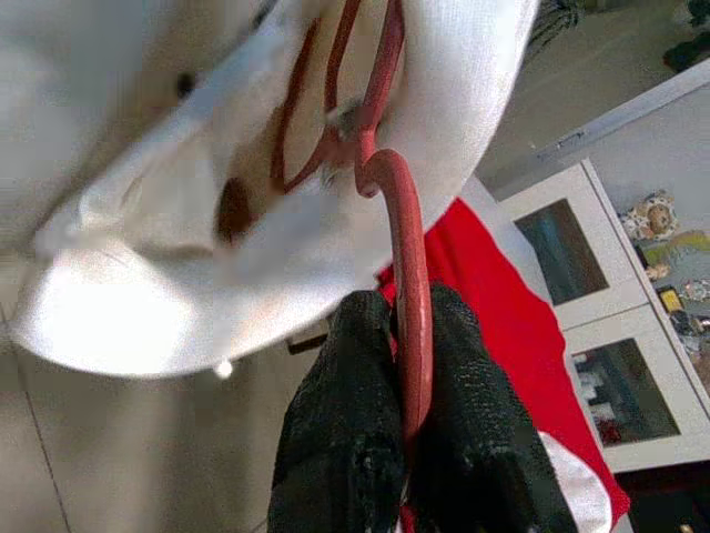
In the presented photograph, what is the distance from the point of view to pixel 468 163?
0.122 m

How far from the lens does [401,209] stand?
71 millimetres

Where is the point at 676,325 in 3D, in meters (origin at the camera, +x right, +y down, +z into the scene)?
(0.765, 0.154, 1.055)

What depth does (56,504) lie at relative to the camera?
2.361 feet

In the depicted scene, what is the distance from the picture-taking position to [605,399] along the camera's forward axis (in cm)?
107.1

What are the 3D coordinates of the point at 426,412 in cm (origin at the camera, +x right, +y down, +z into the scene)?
(1.0, 2.1, 6.3)

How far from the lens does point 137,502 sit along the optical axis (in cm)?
80.2

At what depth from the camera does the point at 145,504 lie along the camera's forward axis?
0.809 meters

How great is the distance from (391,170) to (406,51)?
0.116 feet

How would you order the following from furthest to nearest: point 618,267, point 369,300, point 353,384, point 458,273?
point 618,267
point 458,273
point 369,300
point 353,384

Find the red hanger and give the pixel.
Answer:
(409, 279)

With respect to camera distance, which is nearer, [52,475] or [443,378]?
[443,378]

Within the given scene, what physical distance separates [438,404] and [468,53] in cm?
7.5

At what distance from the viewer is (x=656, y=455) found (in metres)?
0.985

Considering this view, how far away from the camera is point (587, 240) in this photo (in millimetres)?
1078

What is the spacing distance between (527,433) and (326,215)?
0.096 m

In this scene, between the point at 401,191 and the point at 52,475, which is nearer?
the point at 401,191

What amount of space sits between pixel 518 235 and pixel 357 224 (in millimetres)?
840
